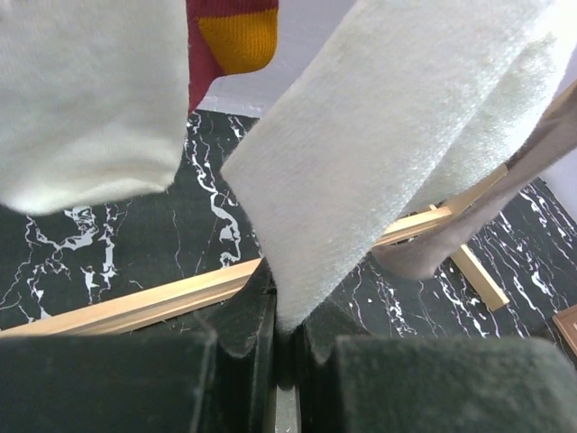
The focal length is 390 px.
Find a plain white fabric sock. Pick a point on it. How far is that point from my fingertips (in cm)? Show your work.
Where the fingertips would meet: pixel (285, 266), depth ~ 14.9 cm
Plain white fabric sock: pixel (325, 170), depth ~ 7.3 cm
Ahead = object depth - fingertip depth = 7.3 - 14.9 = -7.6 cm
Right of the fingertips ~ 0.9 cm
Down from the fingertips ~ -2.7 cm
Total distance = sqrt(ahead**2 + right**2 + down**2) = sqrt((-7.6)**2 + 0.9**2 + (-2.7)**2) = 8.1 cm
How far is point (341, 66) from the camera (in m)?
0.067
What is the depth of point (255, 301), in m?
0.098
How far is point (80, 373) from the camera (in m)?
0.031
